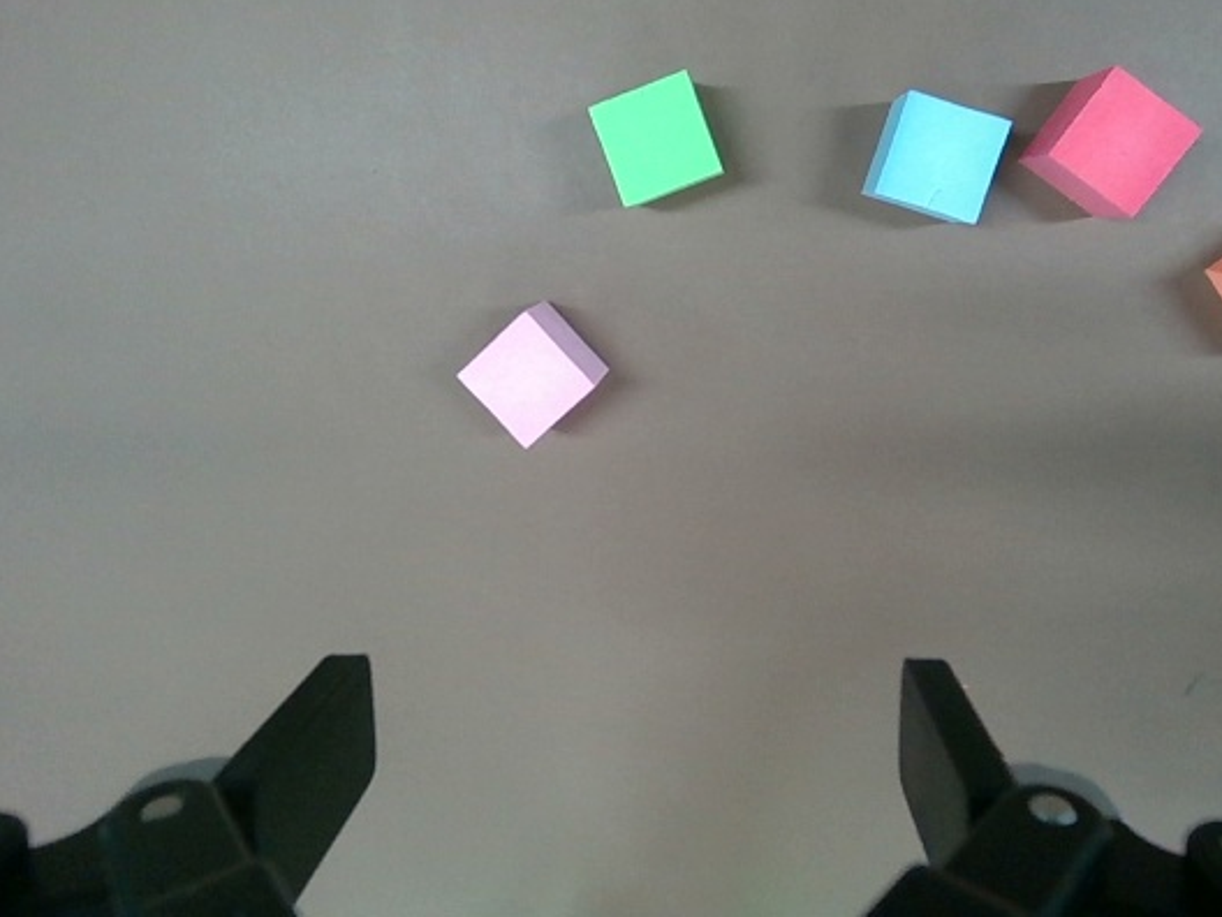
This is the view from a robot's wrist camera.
If the camera panned right, would the pink cube at pixel (x=1114, y=140)'s distance from the centre of the view grow?
Answer:
no
If you stood behind the lens, would the green block at pixel (x=651, y=128) be on your right compared to the blue block at pixel (x=940, y=147)?
Answer:
no
In standard image pixel coordinates, would the check x(the green block at pixel (x=651, y=128)) > x(the blue block at pixel (x=940, y=147)) pass?
Answer:
no
